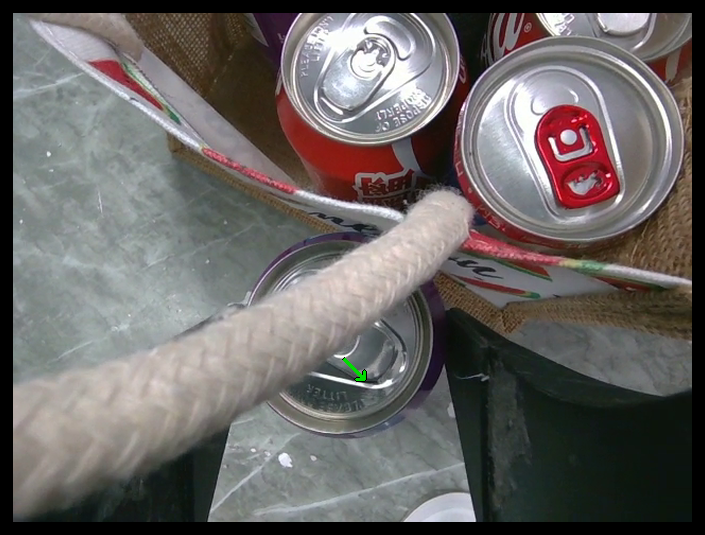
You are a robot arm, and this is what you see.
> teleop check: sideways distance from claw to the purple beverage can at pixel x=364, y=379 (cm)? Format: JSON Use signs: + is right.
{"right_cm": 0.4}
